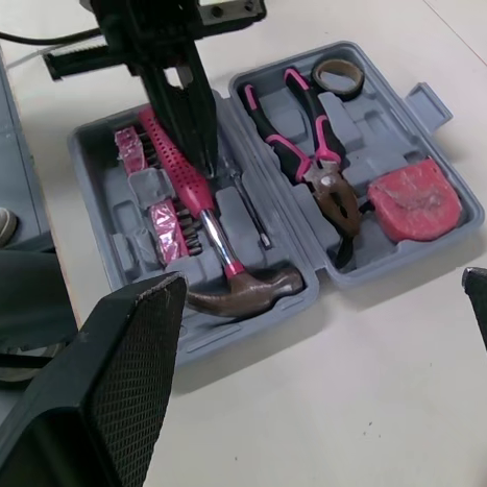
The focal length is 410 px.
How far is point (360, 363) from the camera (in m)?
0.254
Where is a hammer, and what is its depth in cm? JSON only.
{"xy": [248, 289], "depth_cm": 25.5}
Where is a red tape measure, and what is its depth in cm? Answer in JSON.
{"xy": [413, 196], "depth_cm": 28.3}
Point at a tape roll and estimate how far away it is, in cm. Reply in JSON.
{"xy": [335, 75], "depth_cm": 34.6}
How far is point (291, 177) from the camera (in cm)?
30.0
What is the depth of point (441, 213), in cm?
27.5
